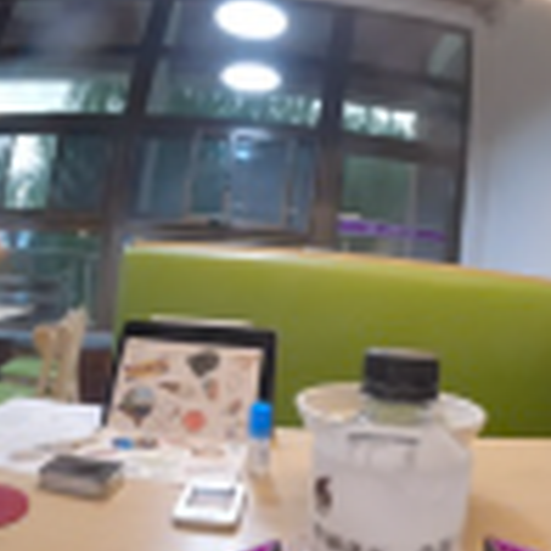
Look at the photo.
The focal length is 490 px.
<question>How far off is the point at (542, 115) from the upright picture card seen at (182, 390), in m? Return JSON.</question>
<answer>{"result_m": 2.33}</answer>
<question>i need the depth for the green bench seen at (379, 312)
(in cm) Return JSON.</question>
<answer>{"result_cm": 125}</answer>
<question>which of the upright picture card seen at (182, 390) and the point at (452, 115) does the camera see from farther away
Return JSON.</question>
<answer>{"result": "point at (452, 115)"}</answer>
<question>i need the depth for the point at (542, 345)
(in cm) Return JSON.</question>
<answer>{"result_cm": 121}</answer>
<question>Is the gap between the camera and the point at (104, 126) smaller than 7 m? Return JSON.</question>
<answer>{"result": true}</answer>
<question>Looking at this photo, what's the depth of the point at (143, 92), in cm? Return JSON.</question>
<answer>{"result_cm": 317}</answer>
